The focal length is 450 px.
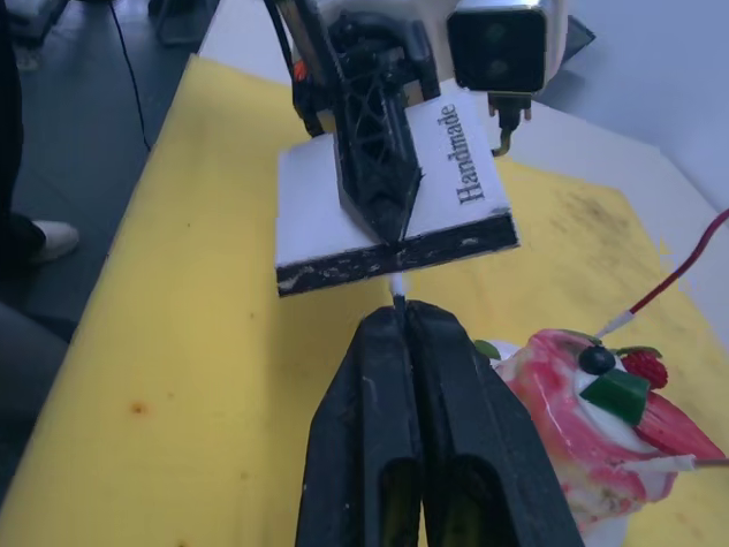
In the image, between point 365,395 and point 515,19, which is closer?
point 365,395

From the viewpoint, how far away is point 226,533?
177 mm

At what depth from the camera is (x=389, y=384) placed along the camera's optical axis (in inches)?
2.71

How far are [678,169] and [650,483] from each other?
2.541 feet

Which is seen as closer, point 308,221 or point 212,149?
point 308,221

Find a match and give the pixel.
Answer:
(397, 283)

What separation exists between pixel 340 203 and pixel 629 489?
16.3cm

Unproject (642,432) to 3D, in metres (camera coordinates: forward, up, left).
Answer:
(0.180, -0.064, -0.112)

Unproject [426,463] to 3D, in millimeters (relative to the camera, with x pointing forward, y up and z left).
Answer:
(65, -28, -9)

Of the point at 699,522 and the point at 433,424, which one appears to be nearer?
the point at 433,424

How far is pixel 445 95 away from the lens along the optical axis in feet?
0.605

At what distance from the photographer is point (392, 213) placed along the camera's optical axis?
15.9cm

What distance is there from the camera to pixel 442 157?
0.169 metres

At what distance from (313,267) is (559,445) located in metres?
0.128

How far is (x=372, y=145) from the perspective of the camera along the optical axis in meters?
0.168

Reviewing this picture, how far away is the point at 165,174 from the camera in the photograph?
29.1 centimetres

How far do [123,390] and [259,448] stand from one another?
0.065 meters

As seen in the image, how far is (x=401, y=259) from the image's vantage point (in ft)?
0.517
